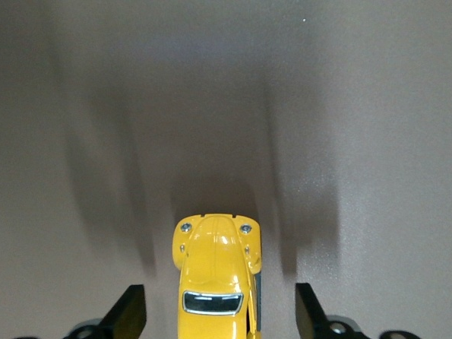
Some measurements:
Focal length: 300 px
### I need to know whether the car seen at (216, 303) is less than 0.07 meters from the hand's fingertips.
Yes.

